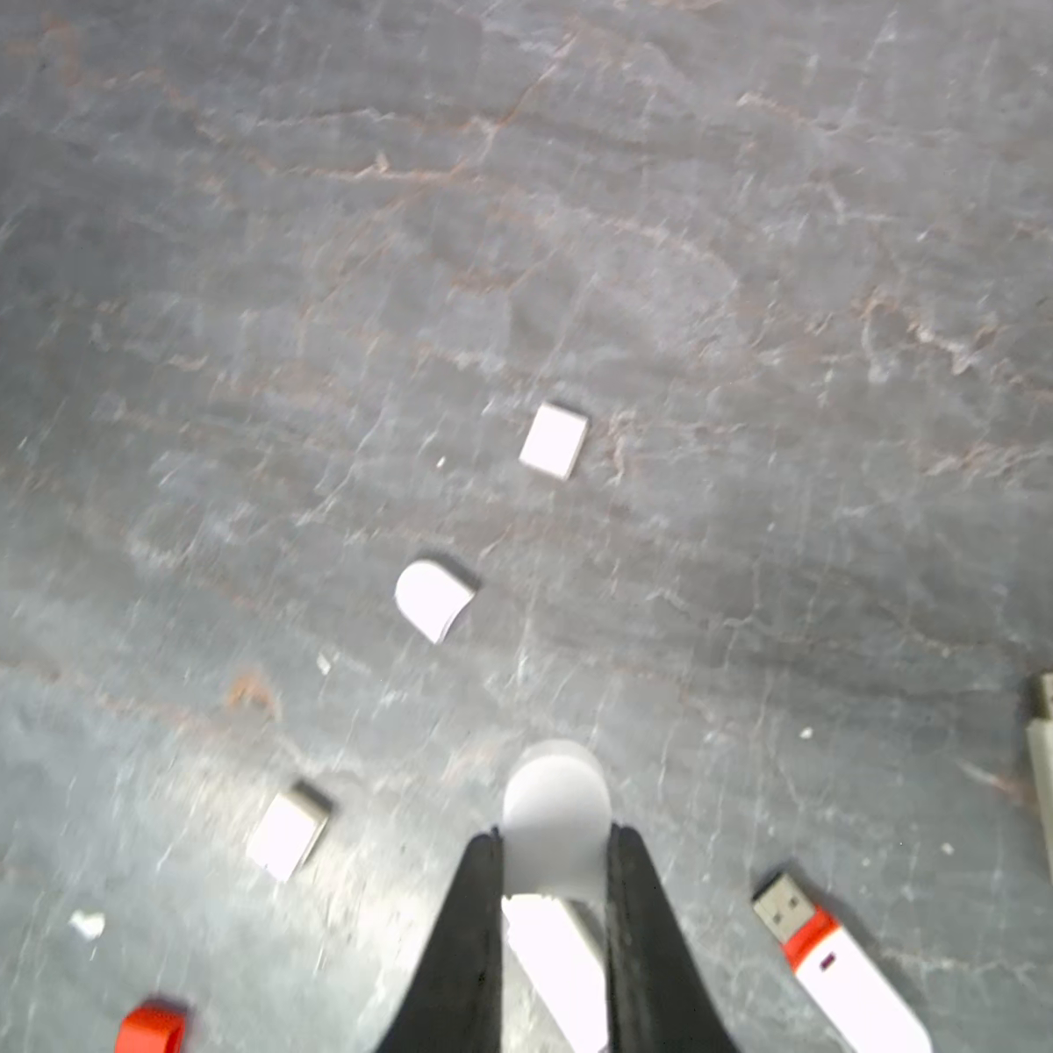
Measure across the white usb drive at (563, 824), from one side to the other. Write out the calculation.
Physical size ≈ 1.7 cm
Opposite edges: (500, 818), (610, 829)
Size in the image = sqrt((610 - 500)^2 + (829 - 818)^2) = 111 px
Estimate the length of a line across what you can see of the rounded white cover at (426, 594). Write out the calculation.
Physical size ≈ 2.2 cm
Opposite edges: (400, 574), (454, 617)
Size in the image = sqrt((454 - 400)^2 + (617 - 574)^2) = 69 px
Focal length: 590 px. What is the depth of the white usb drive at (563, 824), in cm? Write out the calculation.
Distance = focal length * physical size / size in the image = 590 * 1.7 / 111 = 9.0 cm
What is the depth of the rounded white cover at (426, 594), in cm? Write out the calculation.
Distance = focal length * physical size / size in the image = 590 * 2.2 / 69 = 18.8 cm
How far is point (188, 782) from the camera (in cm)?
19.0
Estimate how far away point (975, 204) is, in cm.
19.1
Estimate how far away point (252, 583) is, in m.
0.197
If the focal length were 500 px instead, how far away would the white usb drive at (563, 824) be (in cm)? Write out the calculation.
Distance = focal length * physical size / size in the image = 500 * 1.7 / 111 = 7.7 cm
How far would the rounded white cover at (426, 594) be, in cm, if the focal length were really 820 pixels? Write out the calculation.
Distance = focal length * physical size / size in the image = 820 * 2.2 / 69 = 26.1 cm
